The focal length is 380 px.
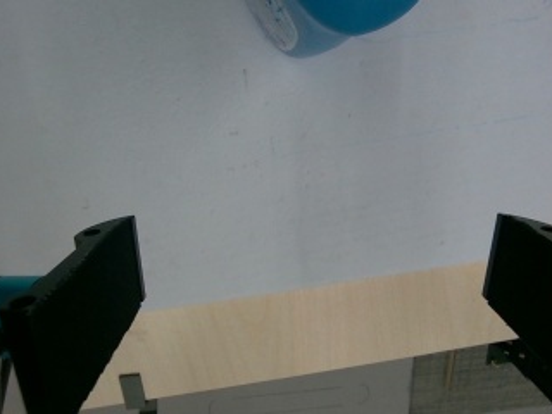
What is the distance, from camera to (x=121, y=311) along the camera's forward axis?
3.49 inches

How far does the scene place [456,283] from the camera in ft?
1.214

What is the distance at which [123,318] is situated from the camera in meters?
0.090

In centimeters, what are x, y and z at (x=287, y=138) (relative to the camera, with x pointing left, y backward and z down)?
(-0.9, -28.7, -5.2)

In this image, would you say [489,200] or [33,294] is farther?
[489,200]

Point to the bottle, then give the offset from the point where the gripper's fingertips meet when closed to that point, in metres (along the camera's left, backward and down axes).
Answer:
(330, 19), offset (-0.009, -0.004, -0.065)

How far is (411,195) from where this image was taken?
313 mm

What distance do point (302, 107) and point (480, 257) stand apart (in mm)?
214

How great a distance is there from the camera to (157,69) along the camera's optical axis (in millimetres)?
261

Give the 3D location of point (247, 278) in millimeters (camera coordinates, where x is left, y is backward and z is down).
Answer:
(25, -326, 62)

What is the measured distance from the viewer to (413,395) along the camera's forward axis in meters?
1.332

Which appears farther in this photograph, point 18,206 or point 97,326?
point 18,206

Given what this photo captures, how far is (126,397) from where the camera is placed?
1.256 ft

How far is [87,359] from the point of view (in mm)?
74

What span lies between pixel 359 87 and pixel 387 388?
1304 millimetres

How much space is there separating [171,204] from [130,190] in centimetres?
3.3

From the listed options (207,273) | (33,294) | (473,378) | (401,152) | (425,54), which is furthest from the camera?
(473,378)

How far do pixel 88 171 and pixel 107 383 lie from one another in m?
0.229
